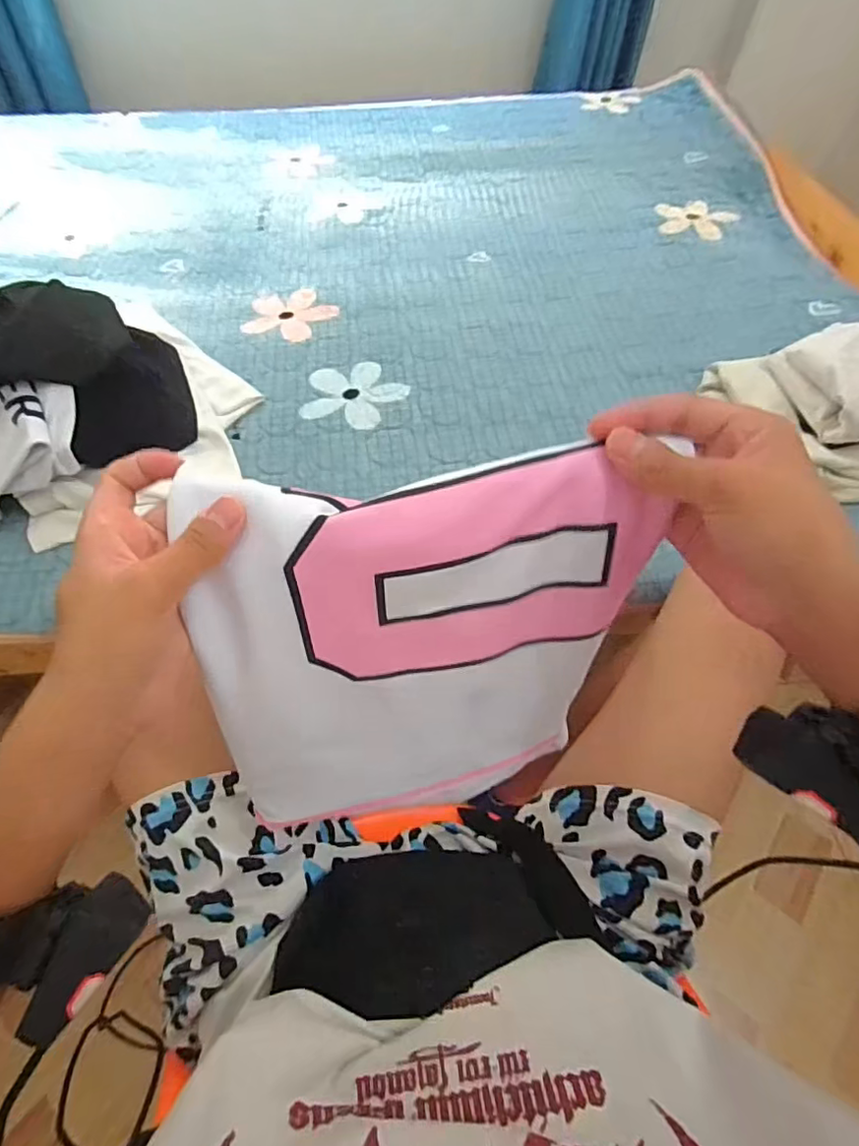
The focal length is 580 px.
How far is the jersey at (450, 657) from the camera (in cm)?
34.5
